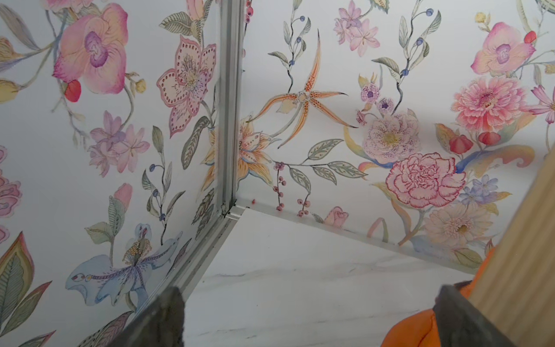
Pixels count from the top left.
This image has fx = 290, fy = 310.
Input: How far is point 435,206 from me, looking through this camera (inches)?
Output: Close to 24.4 in.
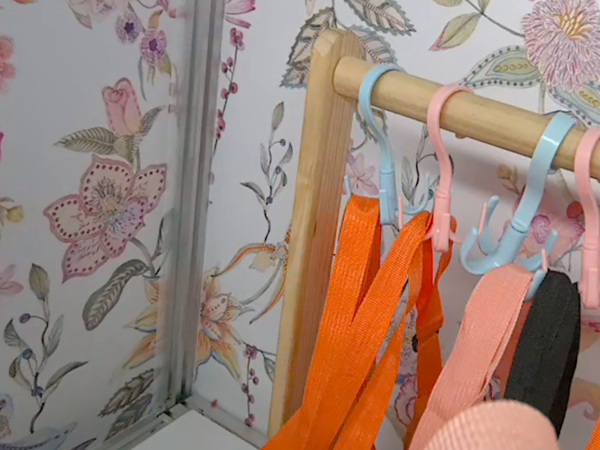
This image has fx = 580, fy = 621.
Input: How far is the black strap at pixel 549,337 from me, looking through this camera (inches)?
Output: Close to 14.4 in.
